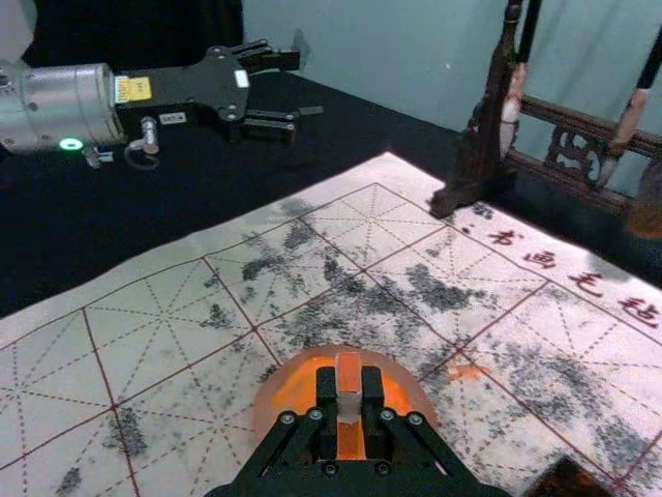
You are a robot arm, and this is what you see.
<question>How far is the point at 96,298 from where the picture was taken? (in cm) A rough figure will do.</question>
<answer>32 centimetres</answer>
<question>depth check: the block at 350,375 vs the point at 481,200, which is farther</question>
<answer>the point at 481,200</answer>
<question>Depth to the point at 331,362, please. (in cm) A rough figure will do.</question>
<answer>25 centimetres</answer>
